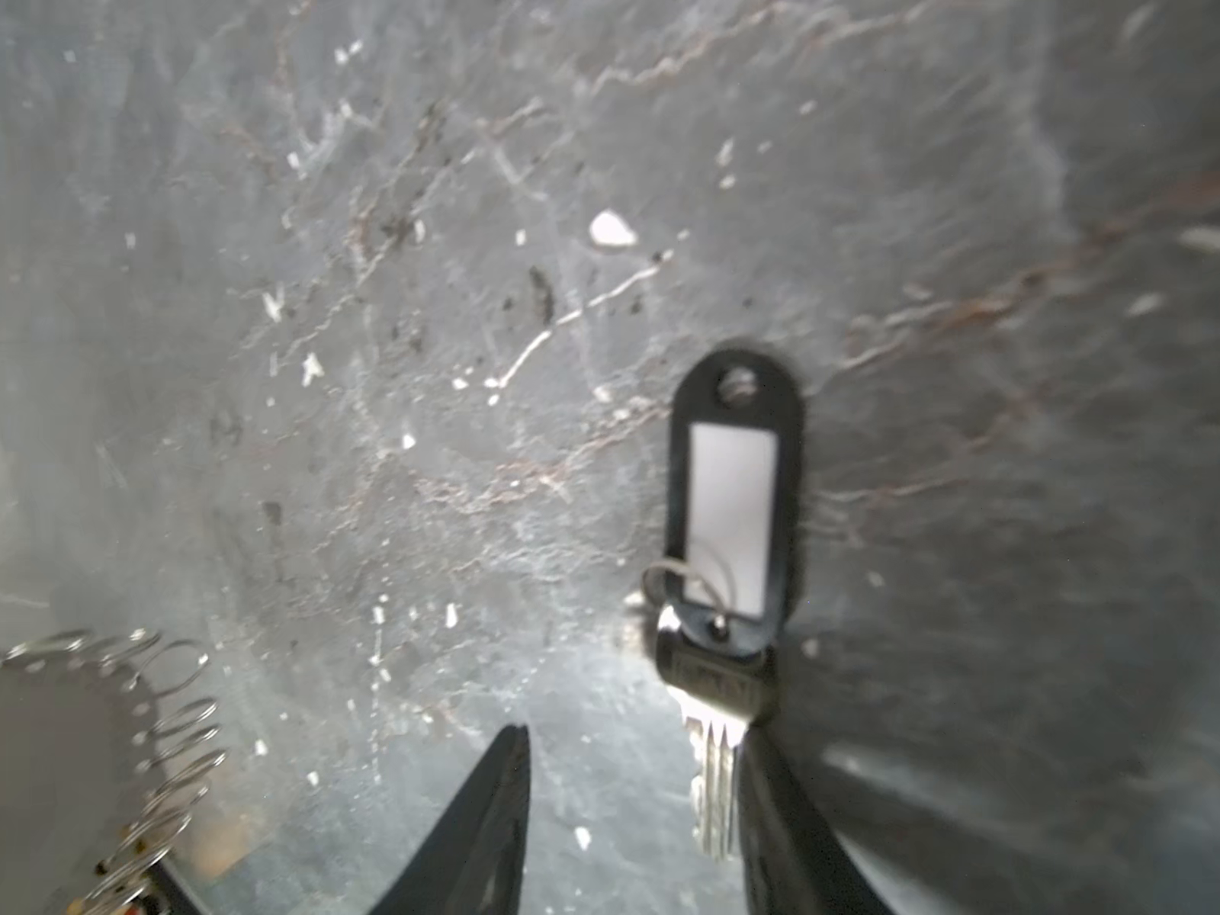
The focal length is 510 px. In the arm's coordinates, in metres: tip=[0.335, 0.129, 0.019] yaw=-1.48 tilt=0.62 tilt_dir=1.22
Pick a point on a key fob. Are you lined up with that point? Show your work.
Key fob: pixel (738, 402)
Where the gripper would land if lowered vertically: (670, 715)
Error right in the image ≈ 0.013 m
Error up in the image ≈ 0.060 m
Image right, in the arm's axes = (cos(yaw), sin(yaw)) = (cos(-1.48), sin(-1.48)) = (0.091, -0.996)
Image up, in the arm's axes = (-sin(yaw), cos(yaw)) = (0.996, 0.091)
Move = error right · image right + error up · image up = 0.013 · (0.091, -0.996) + 0.060 · (0.996, 0.091) = (0.061, -0.007) m
Target = tip + move = (0.335, 0.129) + (0.061, -0.007) = (0.396, 0.122) m
Length of the move = √(0.061² + (-0.007)²) = 0.061 m
Lined up (within 0.02 m)? 0.061 ≥ 0.02, so no
